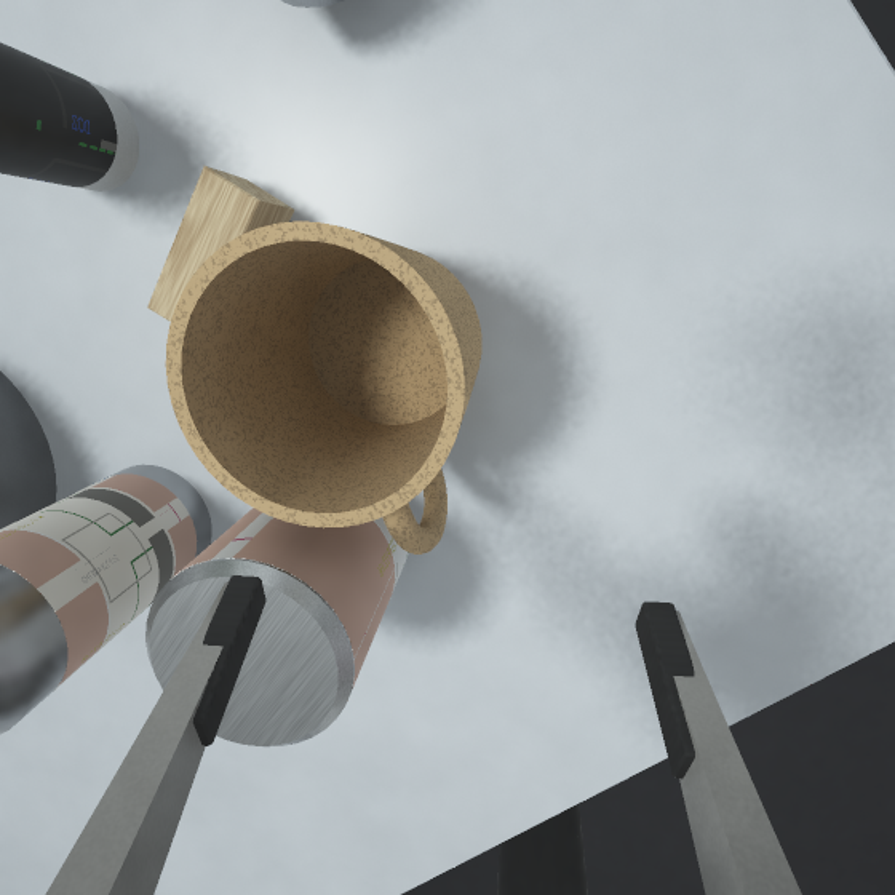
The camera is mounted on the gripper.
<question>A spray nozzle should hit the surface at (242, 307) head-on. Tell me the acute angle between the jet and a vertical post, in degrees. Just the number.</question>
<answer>89</answer>
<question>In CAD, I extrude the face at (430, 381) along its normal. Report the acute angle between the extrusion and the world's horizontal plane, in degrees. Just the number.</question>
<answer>90</answer>
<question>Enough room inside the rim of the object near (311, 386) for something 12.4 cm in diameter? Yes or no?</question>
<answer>no</answer>
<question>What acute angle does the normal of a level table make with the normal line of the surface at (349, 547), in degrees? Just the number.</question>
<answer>90</answer>
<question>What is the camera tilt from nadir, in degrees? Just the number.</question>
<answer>18</answer>
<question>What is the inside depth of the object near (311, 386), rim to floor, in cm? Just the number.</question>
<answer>10.2</answer>
